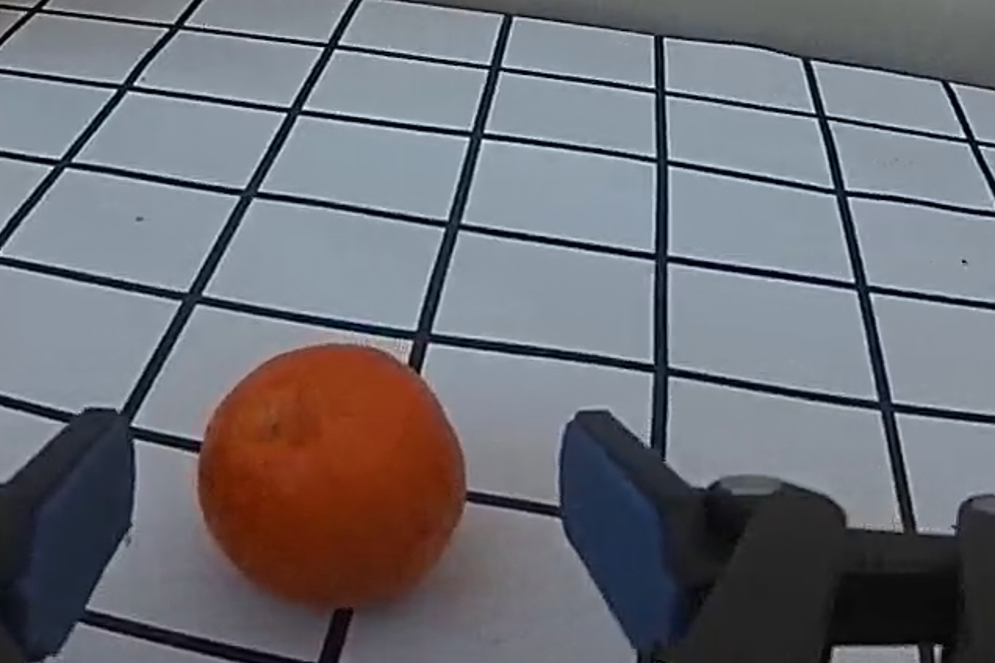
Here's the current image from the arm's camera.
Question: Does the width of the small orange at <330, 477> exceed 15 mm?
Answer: yes

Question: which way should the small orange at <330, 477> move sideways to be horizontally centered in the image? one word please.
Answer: right

